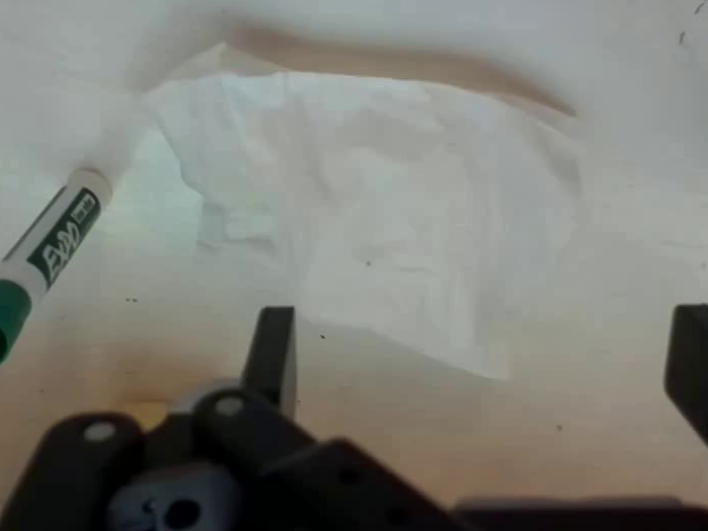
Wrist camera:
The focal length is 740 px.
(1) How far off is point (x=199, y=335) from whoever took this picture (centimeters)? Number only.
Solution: 35.5
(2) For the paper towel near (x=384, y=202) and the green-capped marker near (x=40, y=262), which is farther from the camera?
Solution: paper towel
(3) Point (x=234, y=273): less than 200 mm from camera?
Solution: No.
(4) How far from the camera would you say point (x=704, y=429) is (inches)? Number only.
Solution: 5.9
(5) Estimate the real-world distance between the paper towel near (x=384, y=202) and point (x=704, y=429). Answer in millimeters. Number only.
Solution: 197
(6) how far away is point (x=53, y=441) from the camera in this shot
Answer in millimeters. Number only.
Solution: 109
